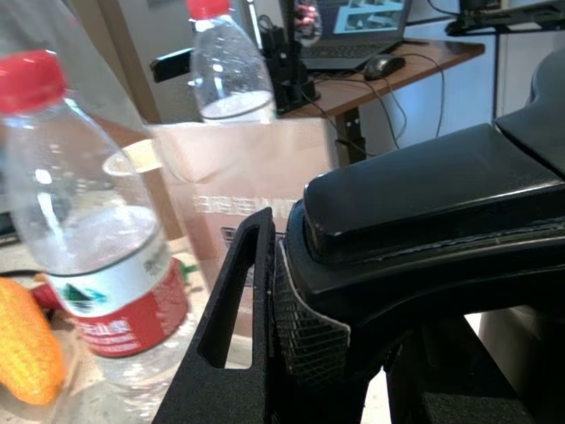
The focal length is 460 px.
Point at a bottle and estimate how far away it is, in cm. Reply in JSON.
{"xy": [86, 222], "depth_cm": 20.9}
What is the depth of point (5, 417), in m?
0.31
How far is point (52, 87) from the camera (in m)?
0.19
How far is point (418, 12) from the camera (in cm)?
123.3
